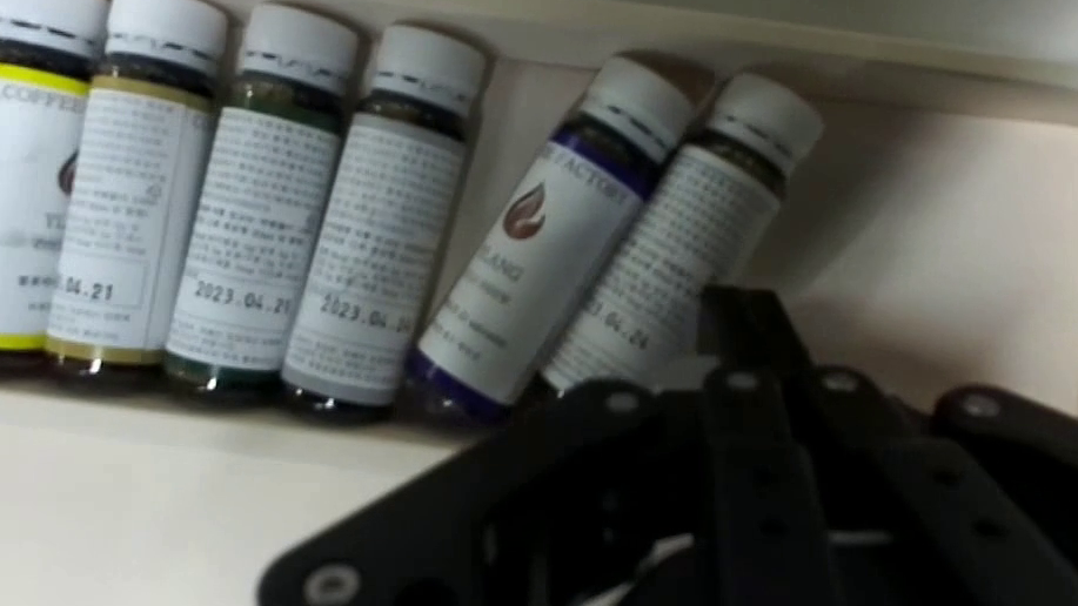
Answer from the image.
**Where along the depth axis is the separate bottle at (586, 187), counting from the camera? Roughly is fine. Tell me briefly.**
Depth: 0.16 m.

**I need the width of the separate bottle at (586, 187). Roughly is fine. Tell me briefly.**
It measures about 0.02 m.

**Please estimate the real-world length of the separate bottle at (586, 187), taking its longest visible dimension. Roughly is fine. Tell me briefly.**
0.08 m end to end.

